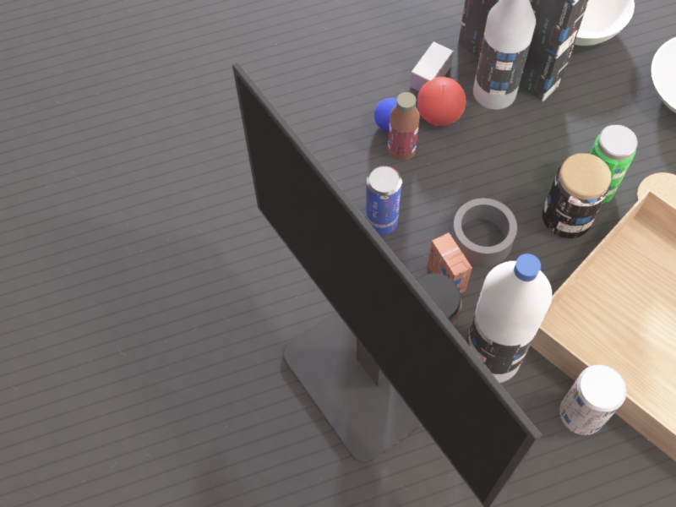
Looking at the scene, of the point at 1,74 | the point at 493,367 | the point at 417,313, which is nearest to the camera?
the point at 417,313

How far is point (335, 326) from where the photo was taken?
54.20 inches

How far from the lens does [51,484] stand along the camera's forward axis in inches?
50.45

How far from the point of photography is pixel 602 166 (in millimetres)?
1353

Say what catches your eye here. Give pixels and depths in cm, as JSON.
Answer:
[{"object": "monitor", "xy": [378, 324], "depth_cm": 109.5}, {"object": "box", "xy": [449, 261], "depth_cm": 134.0}]

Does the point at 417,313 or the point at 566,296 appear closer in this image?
the point at 417,313

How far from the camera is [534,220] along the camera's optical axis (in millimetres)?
1468

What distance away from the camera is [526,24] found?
1.395 meters

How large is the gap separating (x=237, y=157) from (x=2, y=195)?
395mm

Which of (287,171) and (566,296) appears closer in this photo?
(287,171)

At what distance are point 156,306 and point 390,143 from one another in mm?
467

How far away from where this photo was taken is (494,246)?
1394mm

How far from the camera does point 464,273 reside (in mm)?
1340

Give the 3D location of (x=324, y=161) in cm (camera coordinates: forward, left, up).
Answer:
(152.5, 2.2, 15.6)

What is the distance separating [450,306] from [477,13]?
0.558 metres

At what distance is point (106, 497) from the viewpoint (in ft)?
4.175

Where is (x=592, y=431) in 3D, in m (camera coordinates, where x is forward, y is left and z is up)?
(1.287, -0.365, -0.255)

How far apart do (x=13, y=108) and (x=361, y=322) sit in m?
0.811
